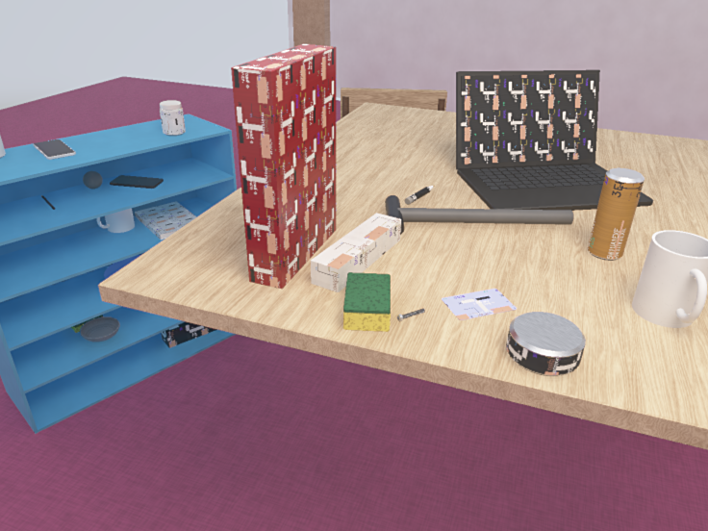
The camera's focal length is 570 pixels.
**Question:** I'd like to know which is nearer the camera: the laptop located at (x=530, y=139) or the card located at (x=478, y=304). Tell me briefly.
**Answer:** The card.

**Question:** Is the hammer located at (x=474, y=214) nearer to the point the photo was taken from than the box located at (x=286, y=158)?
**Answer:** no

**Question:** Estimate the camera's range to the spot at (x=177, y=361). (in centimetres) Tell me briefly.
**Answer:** Roughly 207.1 centimetres.

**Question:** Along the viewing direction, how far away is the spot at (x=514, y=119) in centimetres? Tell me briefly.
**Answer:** Roughly 118.1 centimetres.

